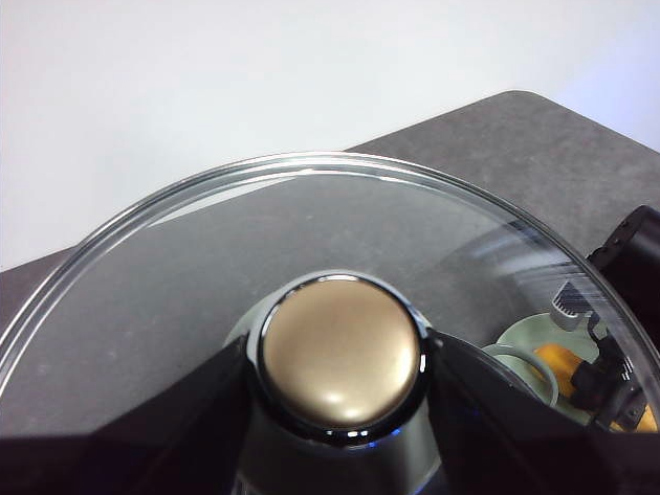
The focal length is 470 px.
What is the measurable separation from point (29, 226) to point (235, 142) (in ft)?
1.007

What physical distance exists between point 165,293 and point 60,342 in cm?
13.4

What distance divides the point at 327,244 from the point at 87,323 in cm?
33.2

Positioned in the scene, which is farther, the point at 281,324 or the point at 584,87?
the point at 584,87

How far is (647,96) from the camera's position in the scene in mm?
1240

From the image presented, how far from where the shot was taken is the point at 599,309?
0.570ft

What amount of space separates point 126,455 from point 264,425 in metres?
0.052

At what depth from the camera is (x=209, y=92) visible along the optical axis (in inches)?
26.98

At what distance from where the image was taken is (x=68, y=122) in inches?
24.16

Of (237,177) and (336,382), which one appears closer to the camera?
(336,382)

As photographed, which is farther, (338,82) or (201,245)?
(338,82)

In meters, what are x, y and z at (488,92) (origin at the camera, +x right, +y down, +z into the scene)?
(0.325, -0.318, 0.974)

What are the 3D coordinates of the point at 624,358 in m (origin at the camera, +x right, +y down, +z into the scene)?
(0.106, 0.040, 0.169)

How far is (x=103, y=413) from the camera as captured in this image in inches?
20.46

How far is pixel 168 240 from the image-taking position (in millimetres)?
727

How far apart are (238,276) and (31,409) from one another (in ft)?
0.906

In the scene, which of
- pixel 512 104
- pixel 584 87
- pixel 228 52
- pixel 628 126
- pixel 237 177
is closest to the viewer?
pixel 237 177

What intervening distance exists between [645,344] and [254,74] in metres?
0.655

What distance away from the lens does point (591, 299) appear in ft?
0.574

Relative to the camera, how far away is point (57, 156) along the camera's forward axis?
628 mm

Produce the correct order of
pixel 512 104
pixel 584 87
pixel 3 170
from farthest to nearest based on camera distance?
pixel 584 87 → pixel 512 104 → pixel 3 170

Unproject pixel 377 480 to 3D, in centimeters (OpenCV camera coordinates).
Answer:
(1.1, 5.4, 10.9)

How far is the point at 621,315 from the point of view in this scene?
0.550 feet
